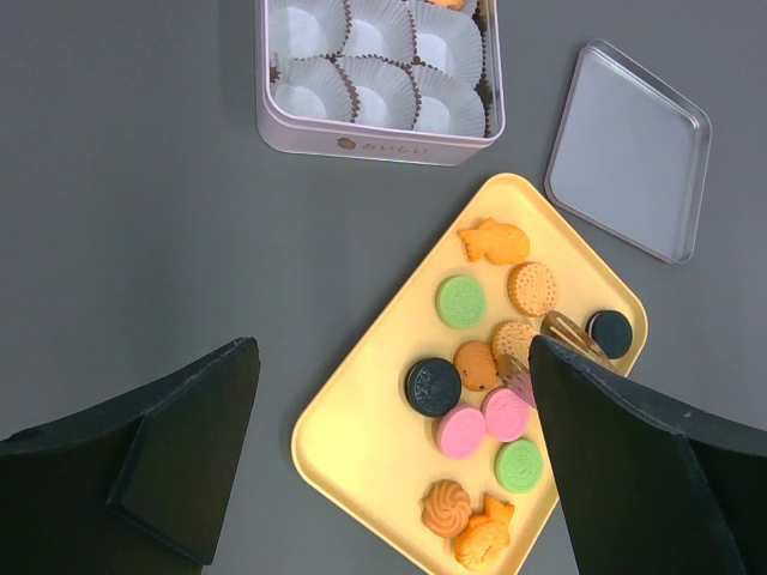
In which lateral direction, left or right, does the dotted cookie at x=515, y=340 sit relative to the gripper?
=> right
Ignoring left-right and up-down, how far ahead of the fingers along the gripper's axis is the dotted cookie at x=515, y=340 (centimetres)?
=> 13.9 cm
